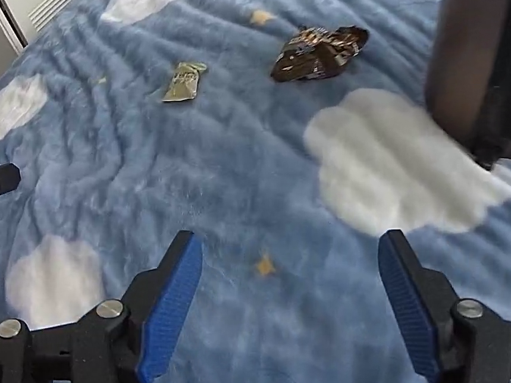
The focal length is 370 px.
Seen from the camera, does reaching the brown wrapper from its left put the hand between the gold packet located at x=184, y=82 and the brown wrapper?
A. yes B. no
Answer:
A
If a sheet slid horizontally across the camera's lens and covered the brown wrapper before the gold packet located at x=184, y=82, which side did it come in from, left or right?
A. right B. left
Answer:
A
